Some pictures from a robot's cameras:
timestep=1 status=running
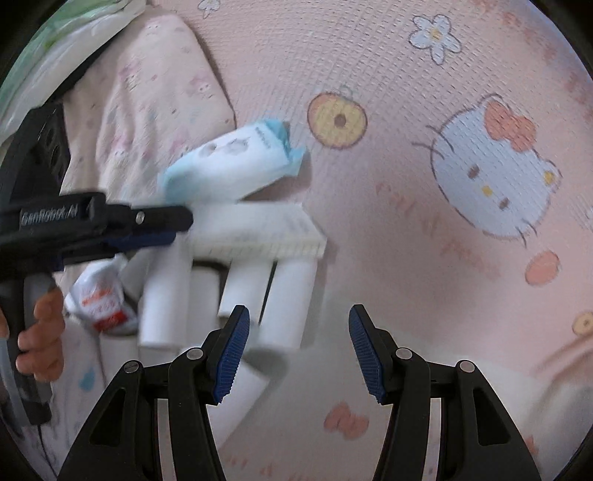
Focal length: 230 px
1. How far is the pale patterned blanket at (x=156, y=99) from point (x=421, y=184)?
34.0 cm.
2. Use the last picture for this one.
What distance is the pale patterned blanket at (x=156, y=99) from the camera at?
20.3 cm.
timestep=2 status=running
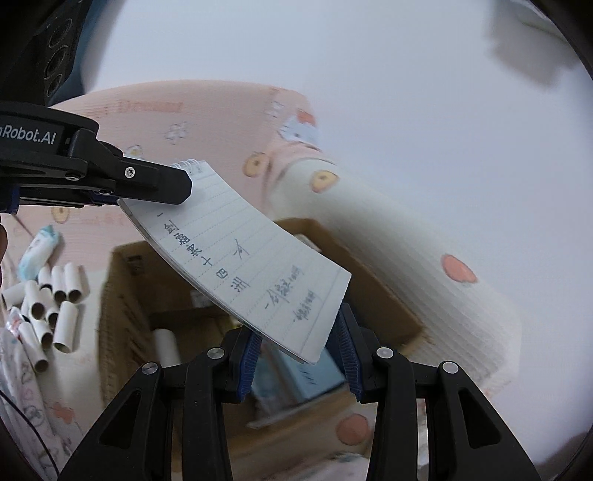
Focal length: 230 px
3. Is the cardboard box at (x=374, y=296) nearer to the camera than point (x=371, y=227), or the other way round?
The cardboard box at (x=374, y=296).
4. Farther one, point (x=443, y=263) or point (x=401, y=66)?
Point (x=401, y=66).
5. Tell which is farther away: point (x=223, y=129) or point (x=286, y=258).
Point (x=223, y=129).
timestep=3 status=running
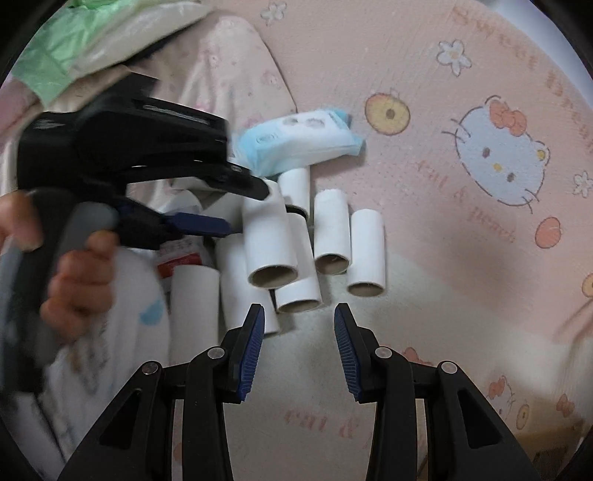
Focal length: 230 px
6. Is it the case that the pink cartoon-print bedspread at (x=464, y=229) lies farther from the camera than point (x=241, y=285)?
Yes.
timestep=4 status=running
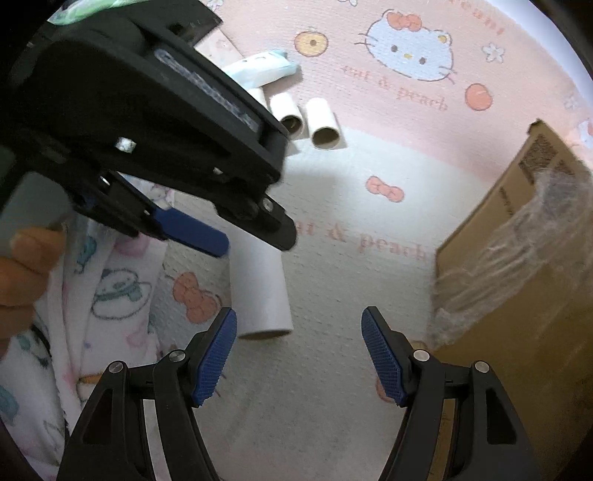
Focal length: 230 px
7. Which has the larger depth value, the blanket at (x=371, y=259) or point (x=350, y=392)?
The blanket at (x=371, y=259).
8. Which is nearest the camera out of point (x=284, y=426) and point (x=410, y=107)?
Point (x=284, y=426).
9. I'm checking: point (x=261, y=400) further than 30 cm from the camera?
No.
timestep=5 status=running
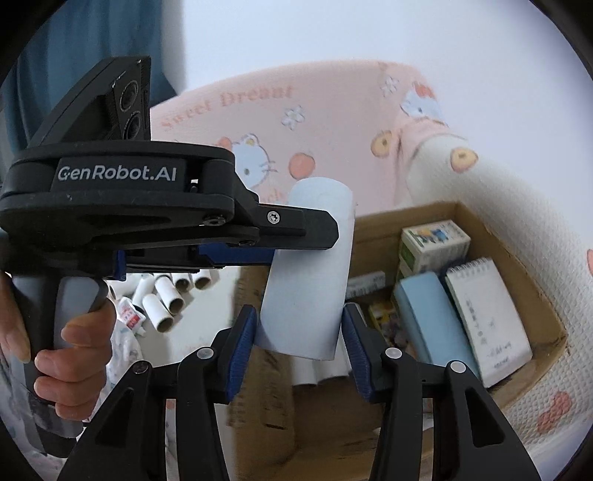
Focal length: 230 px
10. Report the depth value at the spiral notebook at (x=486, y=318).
16.1 cm.
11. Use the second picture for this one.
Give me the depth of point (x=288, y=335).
10.3 cm.
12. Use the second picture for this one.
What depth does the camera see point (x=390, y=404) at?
5.2 cm.
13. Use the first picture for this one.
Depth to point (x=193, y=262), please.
20.1 cm.
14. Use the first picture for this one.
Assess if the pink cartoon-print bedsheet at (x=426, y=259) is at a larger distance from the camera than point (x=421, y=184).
Yes.
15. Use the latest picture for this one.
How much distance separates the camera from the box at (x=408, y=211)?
25.4 cm.
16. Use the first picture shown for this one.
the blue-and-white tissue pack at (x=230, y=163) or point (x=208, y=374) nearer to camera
Point (x=208, y=374).
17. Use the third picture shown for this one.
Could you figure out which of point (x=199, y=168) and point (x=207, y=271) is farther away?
Point (x=207, y=271).
